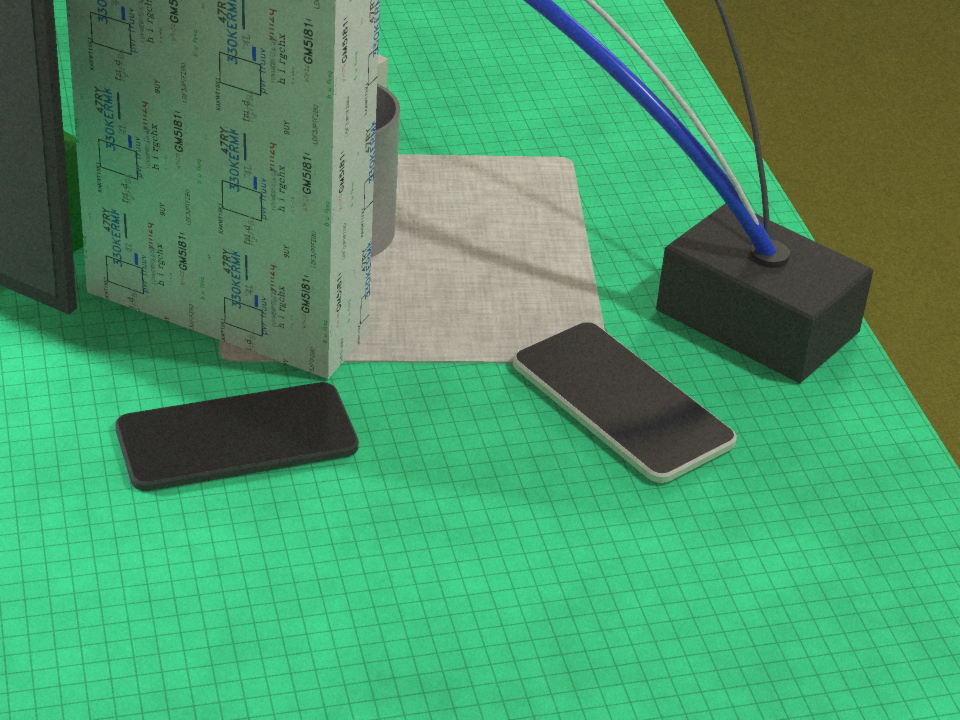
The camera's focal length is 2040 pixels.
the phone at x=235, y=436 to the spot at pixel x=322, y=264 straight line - 0.13 m
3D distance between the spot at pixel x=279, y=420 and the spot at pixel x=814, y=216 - 1.90 m
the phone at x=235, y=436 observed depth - 1.32 m
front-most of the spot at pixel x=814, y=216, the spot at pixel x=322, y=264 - The spot at pixel x=322, y=264
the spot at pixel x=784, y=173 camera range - 3.19 m
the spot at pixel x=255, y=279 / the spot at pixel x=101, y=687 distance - 0.32 m
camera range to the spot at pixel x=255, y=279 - 1.36 m
